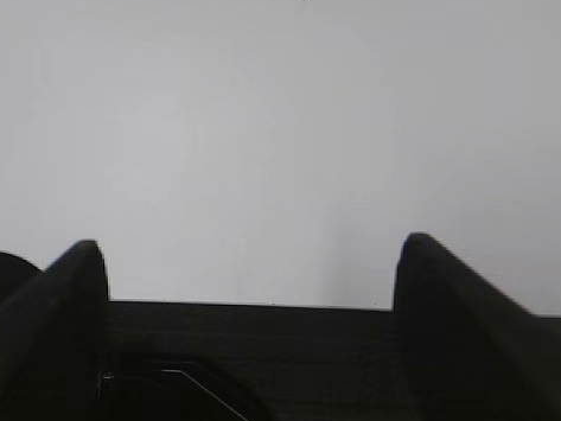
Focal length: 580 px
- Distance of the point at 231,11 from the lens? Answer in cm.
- Around 33.6 centimetres.
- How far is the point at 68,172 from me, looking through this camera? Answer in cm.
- It's 32.1 centimetres away.
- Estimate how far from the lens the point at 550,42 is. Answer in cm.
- Maybe 32.9 centimetres.
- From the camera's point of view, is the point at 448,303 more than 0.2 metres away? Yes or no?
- no
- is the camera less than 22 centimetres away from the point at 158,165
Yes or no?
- no
